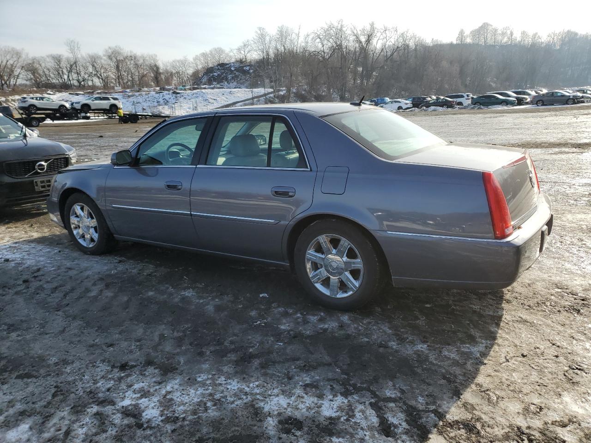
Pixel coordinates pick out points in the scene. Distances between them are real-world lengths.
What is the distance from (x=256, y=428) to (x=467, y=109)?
45982 mm

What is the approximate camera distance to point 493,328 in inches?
128

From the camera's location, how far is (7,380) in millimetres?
2803

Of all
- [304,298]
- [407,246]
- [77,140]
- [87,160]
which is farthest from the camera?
[77,140]

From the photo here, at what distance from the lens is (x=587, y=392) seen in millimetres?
2500

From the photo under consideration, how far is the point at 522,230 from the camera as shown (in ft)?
10.1

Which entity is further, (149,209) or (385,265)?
(149,209)

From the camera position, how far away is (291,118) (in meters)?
3.77

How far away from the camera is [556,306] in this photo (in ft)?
11.5

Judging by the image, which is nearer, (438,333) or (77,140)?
(438,333)

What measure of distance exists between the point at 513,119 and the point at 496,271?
25717mm

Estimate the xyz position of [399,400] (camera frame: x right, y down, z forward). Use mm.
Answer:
(583, 1001, 2490)

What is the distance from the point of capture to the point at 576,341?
9.89 ft

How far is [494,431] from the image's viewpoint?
2.24m

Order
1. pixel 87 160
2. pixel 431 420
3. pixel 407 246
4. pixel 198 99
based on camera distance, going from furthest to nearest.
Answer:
pixel 198 99 → pixel 87 160 → pixel 407 246 → pixel 431 420

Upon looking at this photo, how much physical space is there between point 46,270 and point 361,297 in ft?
11.0

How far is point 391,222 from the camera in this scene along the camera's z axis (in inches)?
124

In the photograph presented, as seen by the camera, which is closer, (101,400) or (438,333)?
(101,400)

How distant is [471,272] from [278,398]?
1.52 meters

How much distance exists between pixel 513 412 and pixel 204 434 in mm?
1630

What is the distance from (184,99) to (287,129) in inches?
2841

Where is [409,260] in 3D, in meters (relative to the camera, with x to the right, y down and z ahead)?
(0.81, 0.28, 3.17)

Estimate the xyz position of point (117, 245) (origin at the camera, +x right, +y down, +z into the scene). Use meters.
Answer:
(-2.12, 0.29, 5.32)
